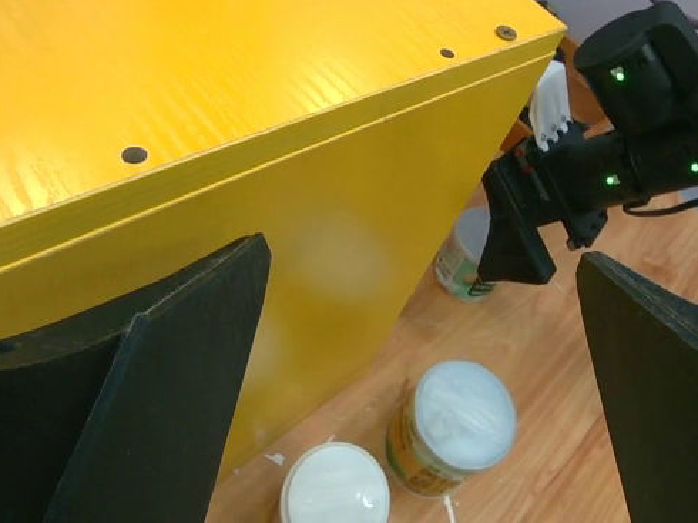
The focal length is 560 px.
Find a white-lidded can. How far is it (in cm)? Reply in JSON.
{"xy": [336, 483], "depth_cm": 33.8}
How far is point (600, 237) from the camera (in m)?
0.670
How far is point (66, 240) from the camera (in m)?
0.115
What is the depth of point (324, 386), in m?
0.395
